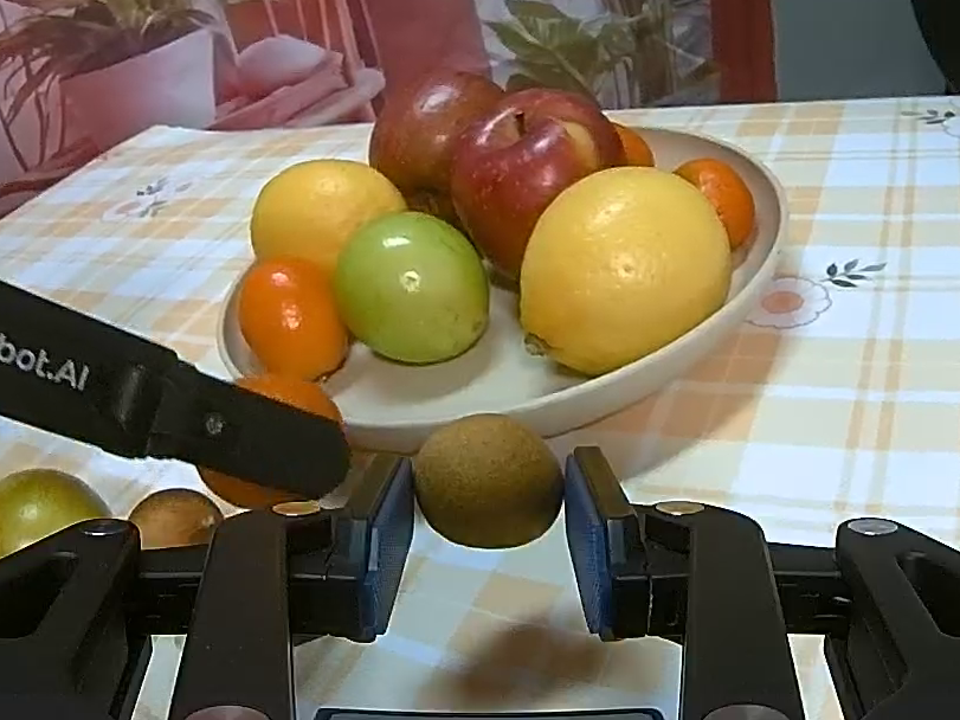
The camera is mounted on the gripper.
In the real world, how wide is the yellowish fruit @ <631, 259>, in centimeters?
Approximately 6.0 centimetres

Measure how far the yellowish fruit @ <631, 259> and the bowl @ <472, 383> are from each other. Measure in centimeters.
Approximately 7.0 centimetres

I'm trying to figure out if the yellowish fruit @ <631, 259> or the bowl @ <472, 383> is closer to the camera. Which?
The yellowish fruit

